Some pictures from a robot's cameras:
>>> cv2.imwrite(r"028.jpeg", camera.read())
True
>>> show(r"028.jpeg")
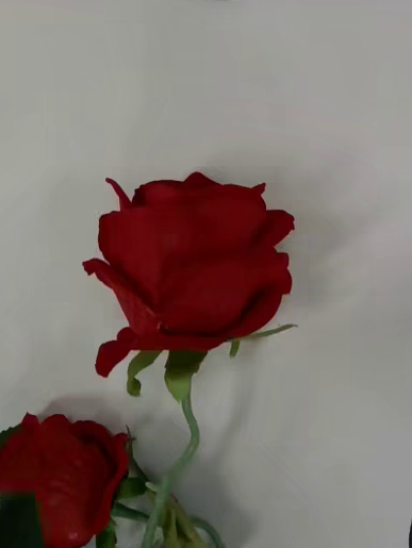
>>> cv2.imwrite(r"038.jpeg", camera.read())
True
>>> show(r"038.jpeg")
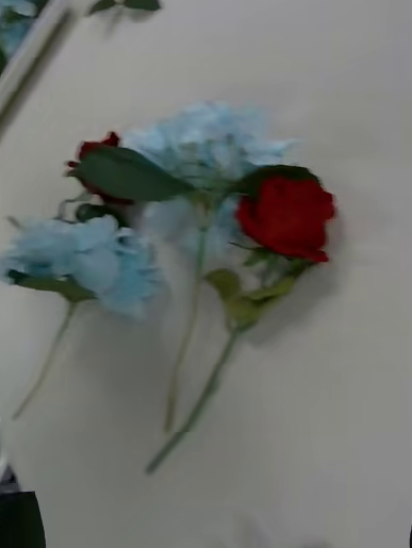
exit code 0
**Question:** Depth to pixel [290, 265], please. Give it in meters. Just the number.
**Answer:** 0.361

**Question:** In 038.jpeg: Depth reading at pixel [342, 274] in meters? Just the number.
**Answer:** 0.355

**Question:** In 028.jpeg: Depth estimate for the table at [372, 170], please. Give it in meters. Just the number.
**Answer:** 0.175

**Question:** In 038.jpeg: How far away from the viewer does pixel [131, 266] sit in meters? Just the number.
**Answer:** 0.429

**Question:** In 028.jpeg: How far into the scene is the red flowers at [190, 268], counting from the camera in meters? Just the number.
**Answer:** 0.142

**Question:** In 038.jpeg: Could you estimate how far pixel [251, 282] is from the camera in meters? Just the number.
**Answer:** 0.400

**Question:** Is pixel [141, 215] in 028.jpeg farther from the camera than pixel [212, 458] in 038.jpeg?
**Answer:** no

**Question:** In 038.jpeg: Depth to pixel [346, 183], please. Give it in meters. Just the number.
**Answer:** 0.379

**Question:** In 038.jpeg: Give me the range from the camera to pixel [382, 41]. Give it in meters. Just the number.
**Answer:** 0.403

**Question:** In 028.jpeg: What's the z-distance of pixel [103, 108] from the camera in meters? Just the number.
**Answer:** 0.195

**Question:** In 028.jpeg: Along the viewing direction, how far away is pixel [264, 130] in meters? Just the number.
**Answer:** 0.181

